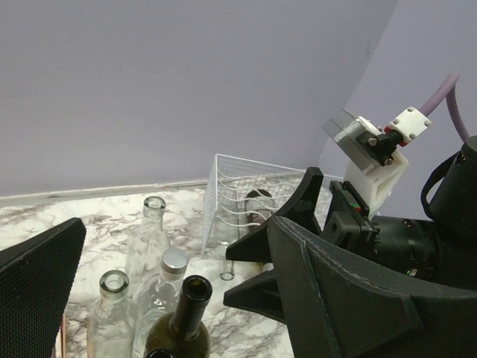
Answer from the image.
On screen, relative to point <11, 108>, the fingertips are lower.
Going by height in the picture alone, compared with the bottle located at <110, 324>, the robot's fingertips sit higher.
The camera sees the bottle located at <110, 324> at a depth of 34.5 centimeters.
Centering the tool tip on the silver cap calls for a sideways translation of 1.3 centimeters left.
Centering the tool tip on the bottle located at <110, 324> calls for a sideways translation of 7.9 centimeters left.
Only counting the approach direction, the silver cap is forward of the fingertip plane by 9.4 centimeters.
